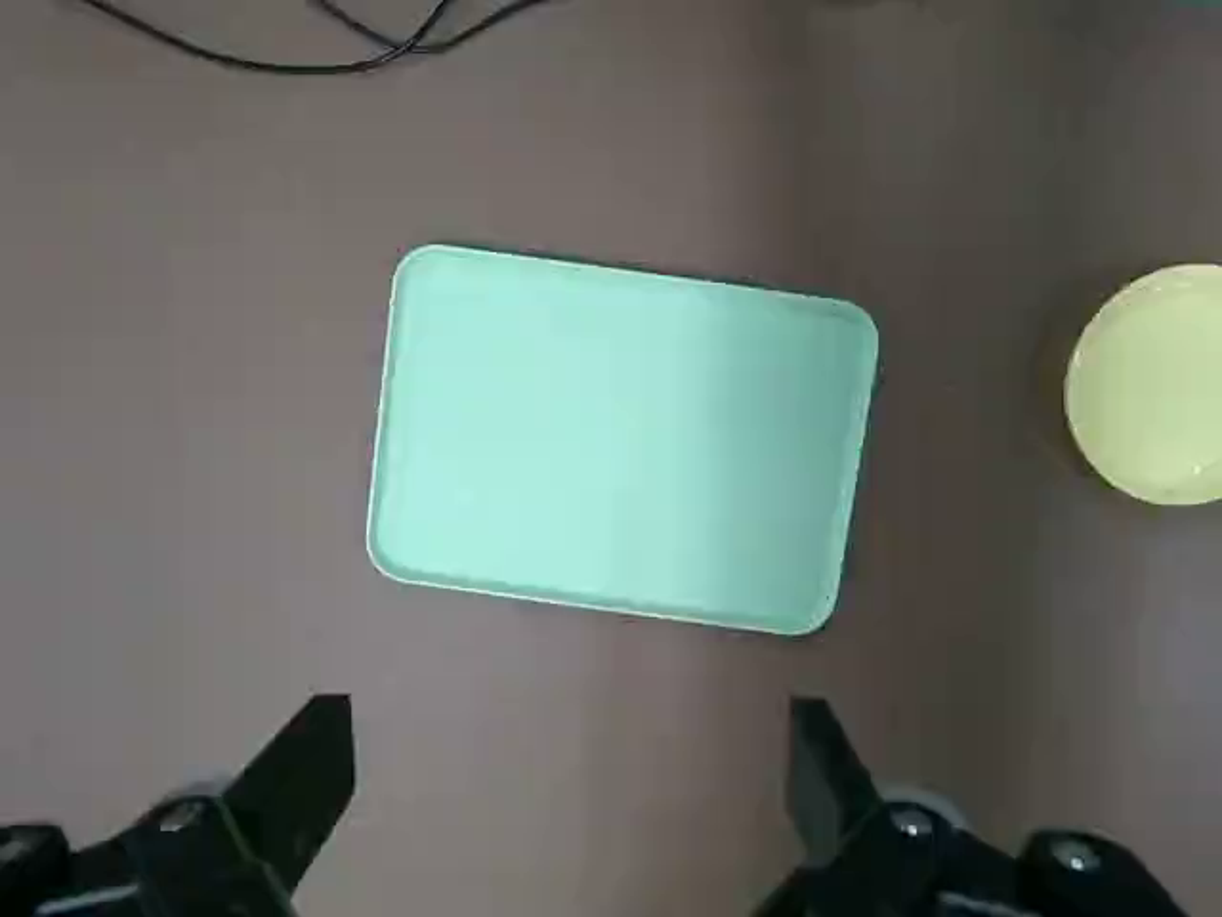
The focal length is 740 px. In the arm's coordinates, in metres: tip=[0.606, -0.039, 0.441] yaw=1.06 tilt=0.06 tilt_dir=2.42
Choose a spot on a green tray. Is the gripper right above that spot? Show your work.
Green tray: pixel (617, 440)
Where the gripper would land: (607, 492)
Error right in the picture ≈ 0.008 m
Error up in the picture ≈ 0.042 m
Picture right, in the arm's axes = (cos(yaw), sin(yaw)) = (cos(1.06), sin(1.06)) = (0.489, 0.872)
Picture up, in the arm's axes = (-sin(yaw), cos(yaw)) = (-0.872, 0.489)
Move = error right × picture right + error up × picture up = 0.008 × (0.489, 0.872) + 0.042 × (-0.872, 0.489) = (-0.033, 0.028) m
New position = tip + move = (0.606, -0.039) + (-0.033, 0.028) = (0.573, -0.011) m
Distance to move = √((-0.033)² + 0.028²) = 0.043 m
Lined up (within 0.02 m)? 0.043 ≥ 0.02, so no
